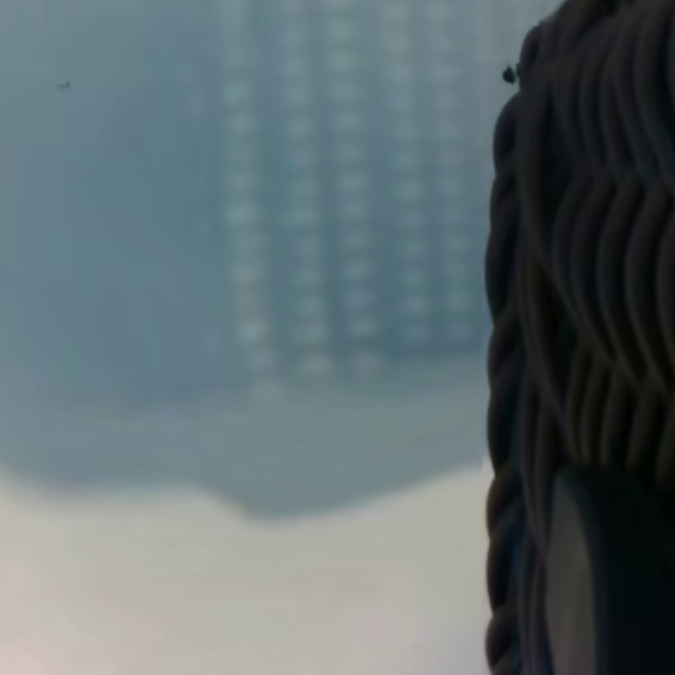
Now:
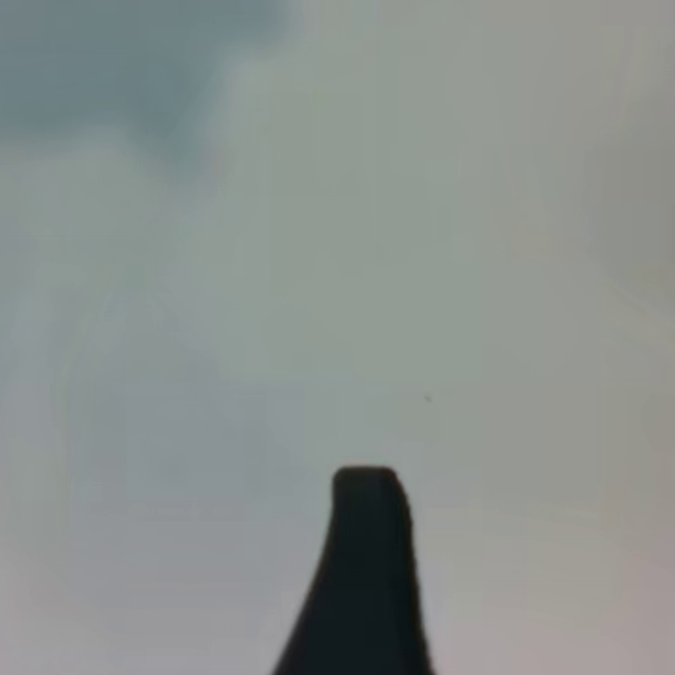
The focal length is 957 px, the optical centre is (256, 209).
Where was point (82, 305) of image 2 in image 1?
out of view
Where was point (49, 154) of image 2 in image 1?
out of view
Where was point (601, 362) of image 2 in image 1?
[128, 388]
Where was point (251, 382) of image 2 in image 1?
out of view
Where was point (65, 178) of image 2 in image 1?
out of view
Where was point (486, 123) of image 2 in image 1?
out of view
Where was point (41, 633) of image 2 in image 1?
out of view
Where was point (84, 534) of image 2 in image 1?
out of view
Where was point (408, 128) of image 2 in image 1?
out of view
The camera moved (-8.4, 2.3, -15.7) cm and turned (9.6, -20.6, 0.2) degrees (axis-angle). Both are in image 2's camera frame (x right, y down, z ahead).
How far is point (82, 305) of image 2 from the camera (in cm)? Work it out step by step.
Same point in image 1: out of view, so can't triangulate
Depth by eye ≈ 36.3 cm
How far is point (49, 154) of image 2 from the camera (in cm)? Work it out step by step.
Same point in image 1: out of view, so can't triangulate
Depth by eye ≈ 36.5 cm
